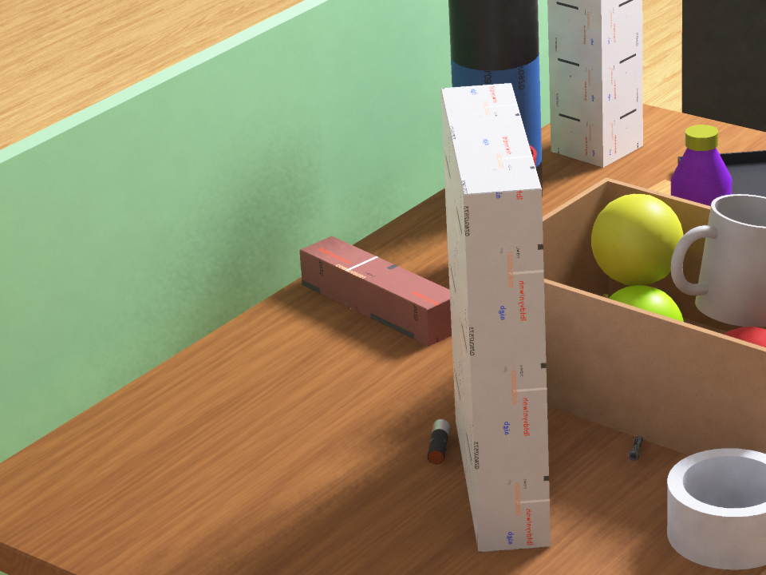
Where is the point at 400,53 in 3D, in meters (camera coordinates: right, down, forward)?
(0.018, -0.242, 2.455)

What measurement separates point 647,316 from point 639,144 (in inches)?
23.94

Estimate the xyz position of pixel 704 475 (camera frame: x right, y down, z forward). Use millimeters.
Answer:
(254, 148, 1875)

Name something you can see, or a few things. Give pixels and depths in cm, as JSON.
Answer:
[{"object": "mug", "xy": [729, 261], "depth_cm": 197.5}, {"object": "bolt", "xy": [635, 449], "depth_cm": 196.2}]

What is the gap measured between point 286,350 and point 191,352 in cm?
8.8

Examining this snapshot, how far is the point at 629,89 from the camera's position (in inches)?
97.38

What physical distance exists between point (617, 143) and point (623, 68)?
82 mm

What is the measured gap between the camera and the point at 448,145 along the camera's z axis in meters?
1.841

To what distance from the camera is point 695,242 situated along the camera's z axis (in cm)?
212.9

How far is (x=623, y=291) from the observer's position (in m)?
2.065

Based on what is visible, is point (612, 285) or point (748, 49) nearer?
point (612, 285)

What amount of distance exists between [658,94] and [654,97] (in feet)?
0.060

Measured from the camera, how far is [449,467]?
1970 mm

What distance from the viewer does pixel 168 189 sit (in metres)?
2.212

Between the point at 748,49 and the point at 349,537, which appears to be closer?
the point at 349,537

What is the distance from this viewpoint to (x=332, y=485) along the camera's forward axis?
6.416 ft

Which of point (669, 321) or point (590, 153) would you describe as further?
point (590, 153)

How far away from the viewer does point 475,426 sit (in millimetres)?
1803
